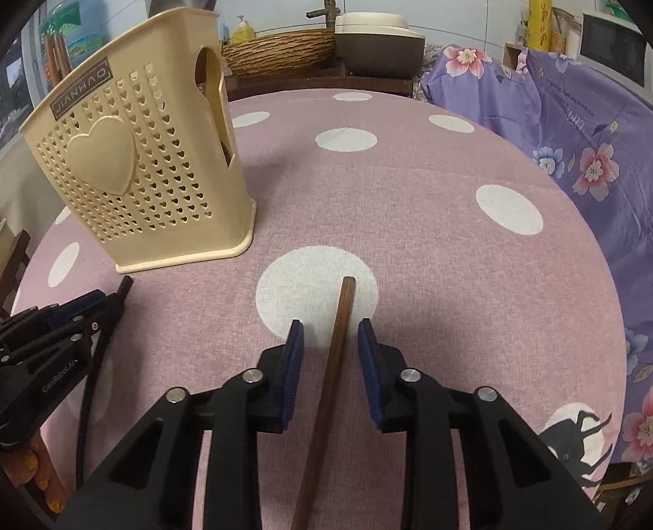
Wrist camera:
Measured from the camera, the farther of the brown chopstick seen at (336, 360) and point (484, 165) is point (484, 165).
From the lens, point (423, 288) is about 6 inches away.
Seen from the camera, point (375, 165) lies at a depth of 9 inches.
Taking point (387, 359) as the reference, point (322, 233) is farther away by 3 inches.
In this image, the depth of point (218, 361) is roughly 5 inches.
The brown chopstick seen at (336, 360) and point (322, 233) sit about 4 inches from each other.
